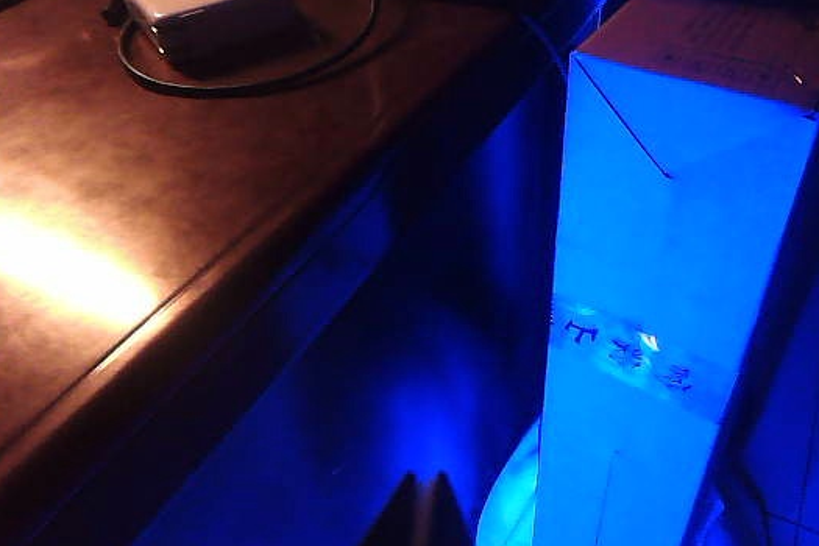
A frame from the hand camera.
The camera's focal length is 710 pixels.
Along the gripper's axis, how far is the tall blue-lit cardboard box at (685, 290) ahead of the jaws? The remaining forward travel before the fingers are even with the tall blue-lit cardboard box at (685, 290) is 9.5 in.
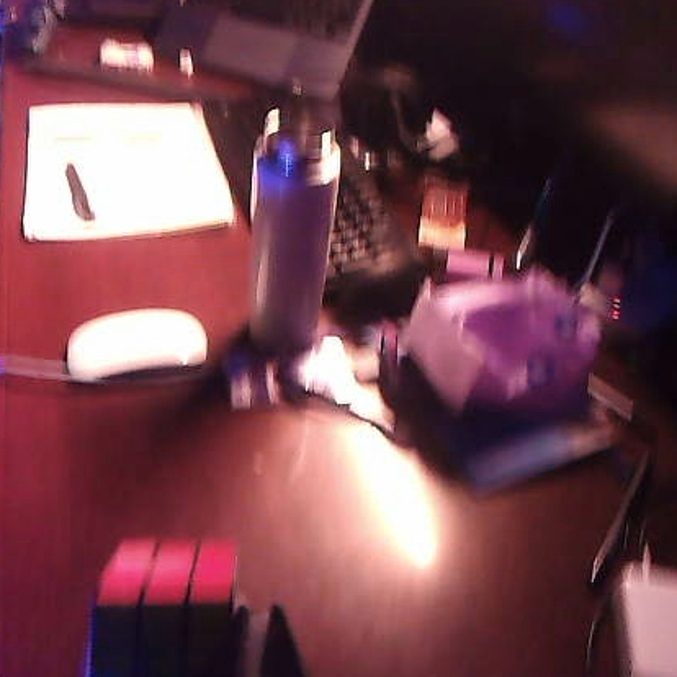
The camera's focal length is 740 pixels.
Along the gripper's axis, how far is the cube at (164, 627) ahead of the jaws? The remaining forward travel before the fingers are even with the cube at (164, 627) is 5.3 in.
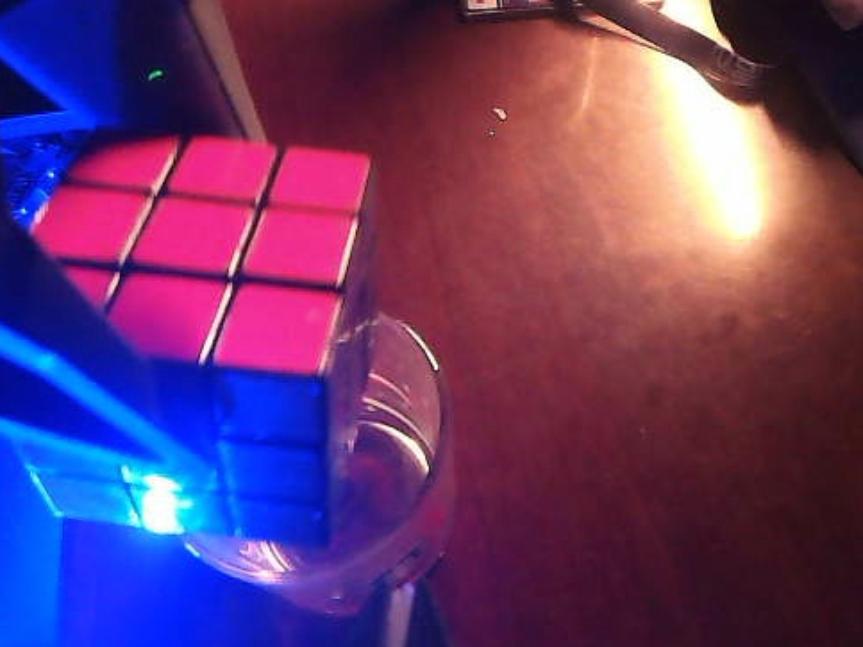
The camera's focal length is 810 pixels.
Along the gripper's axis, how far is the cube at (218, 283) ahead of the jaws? The remaining forward travel before the fingers are even with the cube at (218, 283) is 2.3 in.
